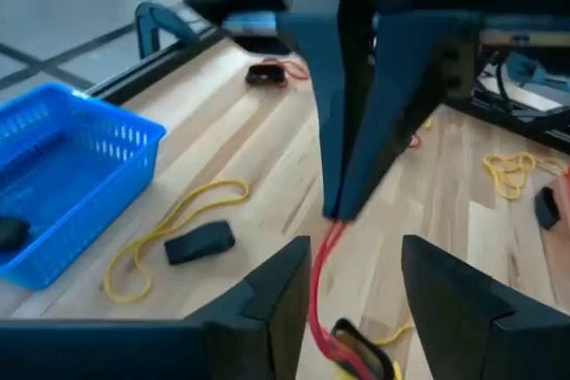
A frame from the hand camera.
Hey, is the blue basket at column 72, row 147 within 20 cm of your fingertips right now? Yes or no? no
